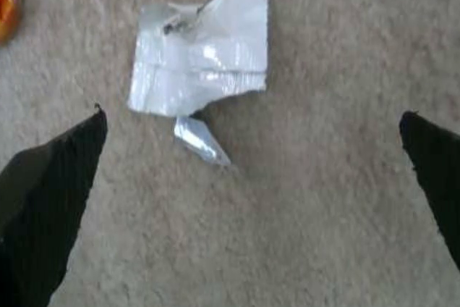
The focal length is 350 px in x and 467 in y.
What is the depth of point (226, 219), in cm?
16.4
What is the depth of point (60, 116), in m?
0.204
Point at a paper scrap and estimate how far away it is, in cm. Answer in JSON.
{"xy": [200, 57], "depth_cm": 16.4}
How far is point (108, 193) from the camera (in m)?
0.191
